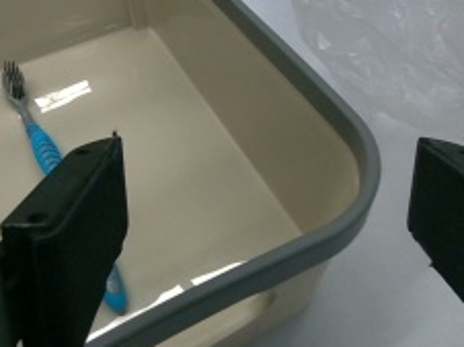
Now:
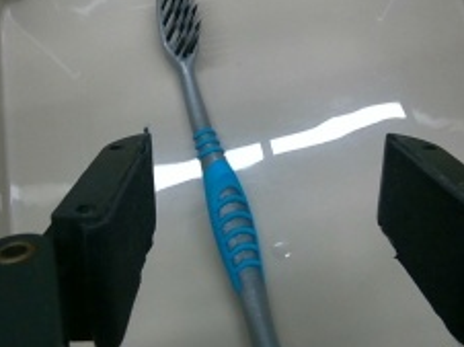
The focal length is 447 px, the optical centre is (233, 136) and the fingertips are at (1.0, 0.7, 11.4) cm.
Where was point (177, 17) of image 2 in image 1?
[12, 80]
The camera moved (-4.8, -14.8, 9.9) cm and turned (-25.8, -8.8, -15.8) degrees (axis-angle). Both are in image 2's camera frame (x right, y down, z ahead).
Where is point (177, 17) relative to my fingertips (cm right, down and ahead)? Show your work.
Same point in image 1: (12, 80)
Lens distortion: small
Without the rotation = (12, 80) rotated by (25.8, 8.8, 15.8) degrees = (113, -202)
Disparity in y = -202 - 17 = -219 px
Pixels from centre = -202 - 136 = -338 px
Depth = (focal length × move down - pixels from centre × move ahead) / disparity = (447 × (-14.8) - (-338) × 9.9) / (-219) = (-6615.6 - (-3346.2)) / (-219) = -3269.4 / (-219) = 14.9 cm
Right of the camera = (x - centre x) × depth / focal length = (177 - 233) × 14.9 / 447 = -1.9 cm
Down from the camera = (y - centre y) × depth / focal length = (17 - 136) × 14.9 / 447 = -4.0 cm
From the fingertips = (right, down, depth) - fingertips = (-1.9, -4.0, 14.9) - (1.0, 0.7, 11.4) = (-2.9, -4.7, 3.5) cm
Between the fingers? no
